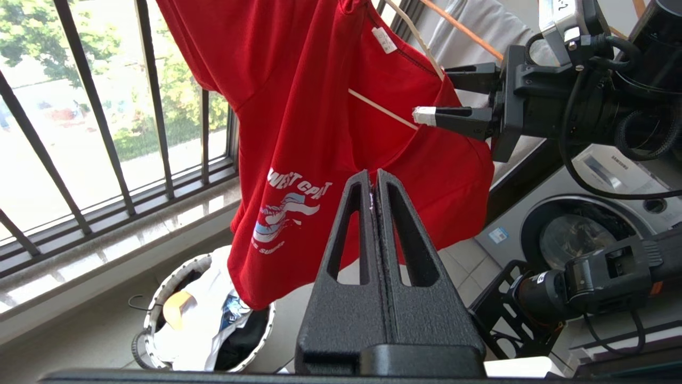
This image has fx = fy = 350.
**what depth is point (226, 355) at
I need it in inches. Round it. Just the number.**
40

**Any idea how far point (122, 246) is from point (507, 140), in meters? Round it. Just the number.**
1.20

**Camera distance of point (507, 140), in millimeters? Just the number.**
296

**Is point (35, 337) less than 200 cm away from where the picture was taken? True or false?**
True.

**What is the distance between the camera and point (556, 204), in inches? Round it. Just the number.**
57

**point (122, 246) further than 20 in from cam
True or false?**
True.

